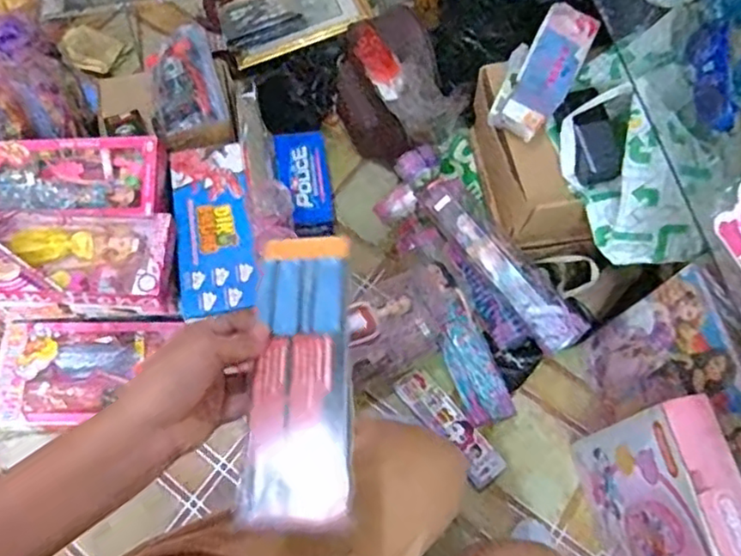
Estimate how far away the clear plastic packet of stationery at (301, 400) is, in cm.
43.0
